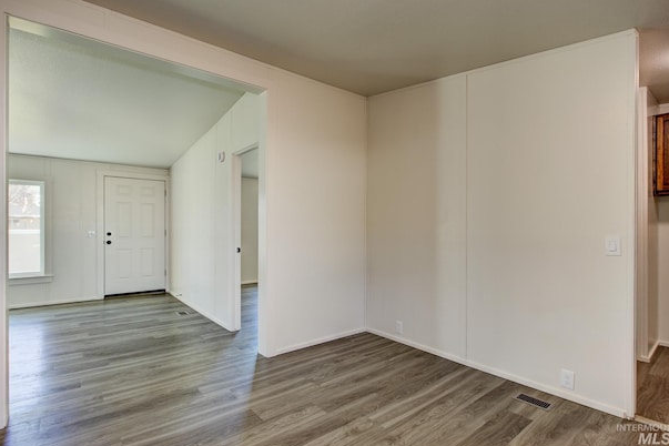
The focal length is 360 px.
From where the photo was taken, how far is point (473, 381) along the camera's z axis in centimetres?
285

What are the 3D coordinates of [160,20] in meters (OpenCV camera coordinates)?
(-1.19, -1.39, 2.52)

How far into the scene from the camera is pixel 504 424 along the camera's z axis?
224cm

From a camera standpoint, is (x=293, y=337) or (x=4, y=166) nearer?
(x=4, y=166)

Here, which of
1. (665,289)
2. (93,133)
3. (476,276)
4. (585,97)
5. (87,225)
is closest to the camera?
(585,97)

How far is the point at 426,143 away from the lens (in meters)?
3.49

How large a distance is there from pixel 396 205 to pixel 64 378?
10.7ft

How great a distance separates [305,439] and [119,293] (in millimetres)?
5510

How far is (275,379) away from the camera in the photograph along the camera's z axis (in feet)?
9.42

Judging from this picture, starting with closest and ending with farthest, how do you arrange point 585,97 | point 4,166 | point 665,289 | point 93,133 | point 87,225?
point 4,166, point 585,97, point 665,289, point 93,133, point 87,225

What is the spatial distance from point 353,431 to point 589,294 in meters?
1.88

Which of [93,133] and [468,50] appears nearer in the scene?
[468,50]

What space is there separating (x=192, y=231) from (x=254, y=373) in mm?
3037

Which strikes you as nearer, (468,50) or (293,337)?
(468,50)

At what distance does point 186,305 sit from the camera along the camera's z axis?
5483 mm

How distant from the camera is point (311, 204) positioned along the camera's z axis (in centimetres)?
363

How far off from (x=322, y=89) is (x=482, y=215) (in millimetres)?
1997

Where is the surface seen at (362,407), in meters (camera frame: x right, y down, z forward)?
(0.19, 1.26, 2.45)

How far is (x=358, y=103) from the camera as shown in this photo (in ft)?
13.2

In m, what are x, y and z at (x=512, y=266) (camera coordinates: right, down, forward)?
(1.44, 0.35, 2.90)

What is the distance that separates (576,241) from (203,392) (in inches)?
115

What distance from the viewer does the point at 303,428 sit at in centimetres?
221

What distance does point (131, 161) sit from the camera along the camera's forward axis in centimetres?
611
